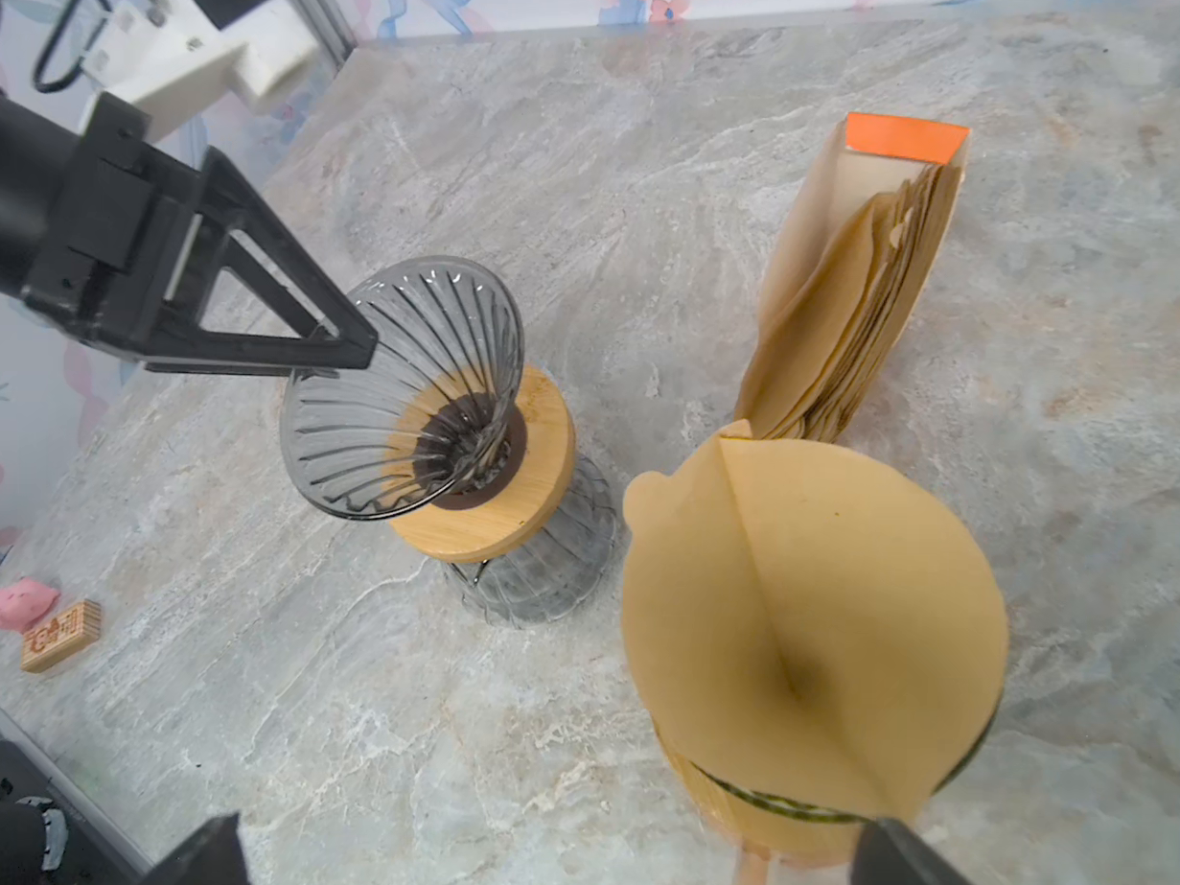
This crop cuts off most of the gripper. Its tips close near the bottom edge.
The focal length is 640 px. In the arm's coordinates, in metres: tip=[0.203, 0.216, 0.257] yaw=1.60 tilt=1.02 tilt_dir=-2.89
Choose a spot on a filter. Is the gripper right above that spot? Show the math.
Filter: at (816, 607)
Where the gripper would land: (726, 869)
Gap right in the image ~ 0.051 m
Gap up in the image ~ 0.069 m
Image right, in the arm's axes = (cos(yaw), sin(yaw)) = (cos(1.60), sin(1.60)) = (-0.029, 1.000)
Image up, in the arm's axes = (-sin(yaw), cos(yaw)) = (-1.000, -0.029)
Move = gap right * image right + gap up * image up = 0.051 * (-0.029, 1.000) + 0.069 * (-1.000, -0.029) = (-0.070, 0.049) m
Target = tip + move = (0.203, 0.216) + (-0.070, 0.049) = (0.133, 0.265) m
Distance to move = sqrt((-0.070)**2 + 0.049**2) = 0.085 m
Lined up (within 0.02 m)? 0.085 >= 0.02, so no
